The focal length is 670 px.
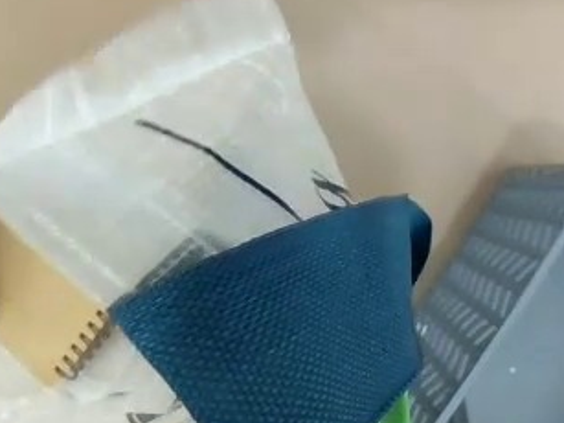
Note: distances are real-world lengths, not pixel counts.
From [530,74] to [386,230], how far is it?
0.305 m

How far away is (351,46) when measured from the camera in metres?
0.382

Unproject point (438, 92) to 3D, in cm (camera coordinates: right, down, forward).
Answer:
(9.2, -7.1, 38.5)

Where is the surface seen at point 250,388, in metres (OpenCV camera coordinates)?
(-0.005, 0.027, 0.099)

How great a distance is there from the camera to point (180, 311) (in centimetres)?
9.9

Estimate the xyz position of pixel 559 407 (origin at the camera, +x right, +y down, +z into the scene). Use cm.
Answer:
(18.2, 12.6, 40.0)

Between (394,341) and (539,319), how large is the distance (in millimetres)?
317

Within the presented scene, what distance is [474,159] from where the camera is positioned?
1.273 ft

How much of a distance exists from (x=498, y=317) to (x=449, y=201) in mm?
140

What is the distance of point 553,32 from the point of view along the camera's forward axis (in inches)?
15.11

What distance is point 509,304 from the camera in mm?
256

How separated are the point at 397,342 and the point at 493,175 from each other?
0.296 meters

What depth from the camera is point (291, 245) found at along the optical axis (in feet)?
0.357

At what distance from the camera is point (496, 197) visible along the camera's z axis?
374 millimetres

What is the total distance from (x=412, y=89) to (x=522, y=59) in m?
0.073

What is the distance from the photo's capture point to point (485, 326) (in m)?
0.266

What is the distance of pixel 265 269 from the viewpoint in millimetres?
105
